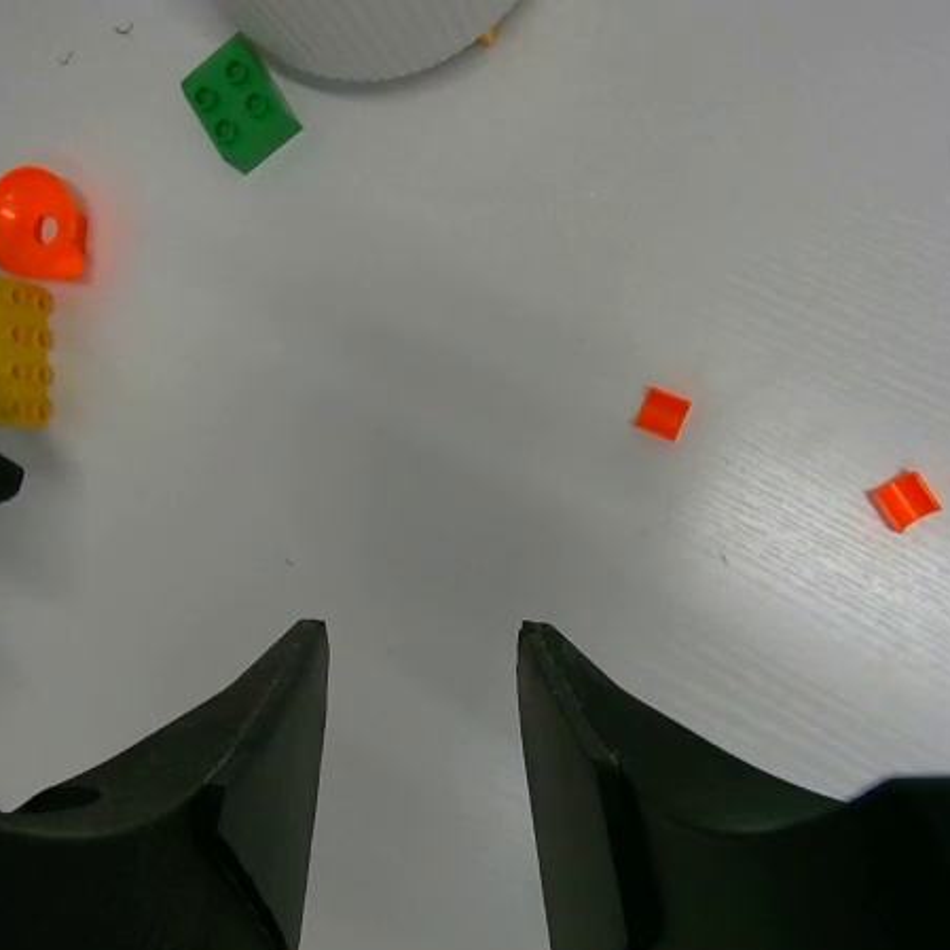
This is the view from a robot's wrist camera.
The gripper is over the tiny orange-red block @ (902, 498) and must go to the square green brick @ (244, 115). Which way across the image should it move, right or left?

Left.

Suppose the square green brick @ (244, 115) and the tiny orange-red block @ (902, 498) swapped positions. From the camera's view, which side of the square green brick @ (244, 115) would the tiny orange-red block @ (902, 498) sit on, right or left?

Left.

